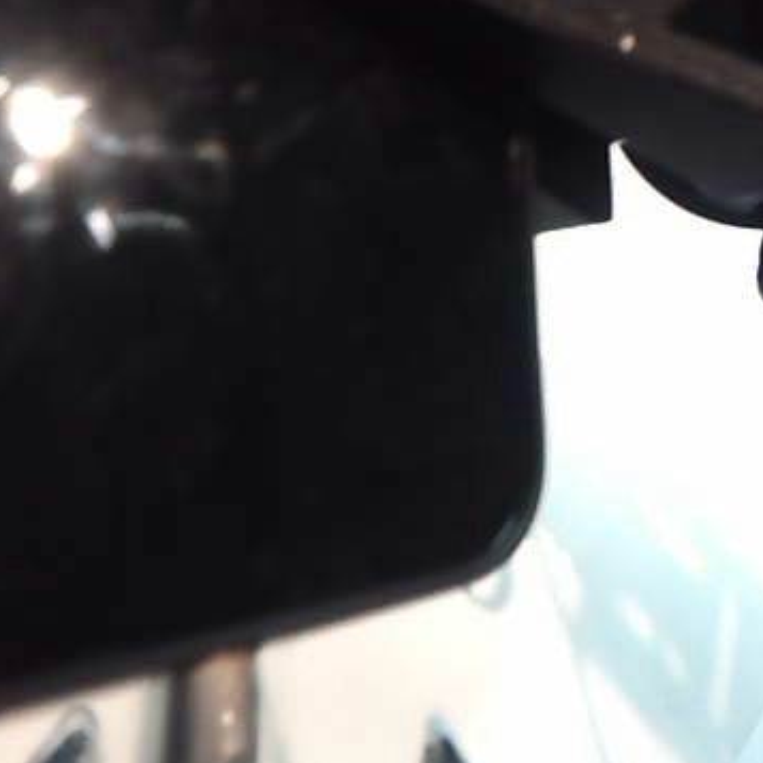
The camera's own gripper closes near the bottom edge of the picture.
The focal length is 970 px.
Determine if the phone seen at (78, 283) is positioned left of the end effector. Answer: yes
